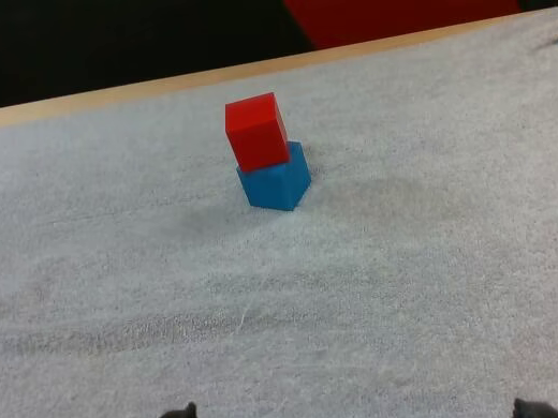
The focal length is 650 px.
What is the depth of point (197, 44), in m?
1.000
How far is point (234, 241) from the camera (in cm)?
50.9
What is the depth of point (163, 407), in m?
0.410
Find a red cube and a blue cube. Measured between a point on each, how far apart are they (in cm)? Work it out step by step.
Red cube: pixel (254, 129), depth ≈ 47.5 cm
Blue cube: pixel (276, 187), depth ≈ 50.7 cm
Gap across the image ≈ 4.0 cm
Depth gap = 50.7 - 47.5 = 3.2 cm
Distance = sqrt(gap across the image^2 + depth gap^2) = sqrt(4.0^2 + 3.2^2) = 5.1 cm
